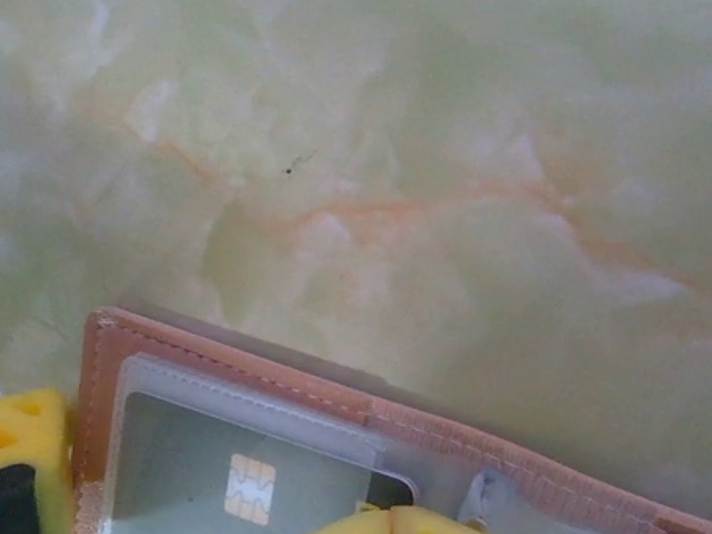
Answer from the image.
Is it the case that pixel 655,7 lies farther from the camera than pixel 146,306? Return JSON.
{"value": false}
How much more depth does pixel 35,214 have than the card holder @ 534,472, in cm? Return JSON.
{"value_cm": 3.7}
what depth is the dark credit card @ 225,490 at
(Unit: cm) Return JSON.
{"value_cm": 10.7}
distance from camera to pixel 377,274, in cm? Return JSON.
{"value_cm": 9.8}
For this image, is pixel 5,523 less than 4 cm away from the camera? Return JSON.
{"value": false}
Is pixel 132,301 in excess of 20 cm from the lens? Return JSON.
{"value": false}
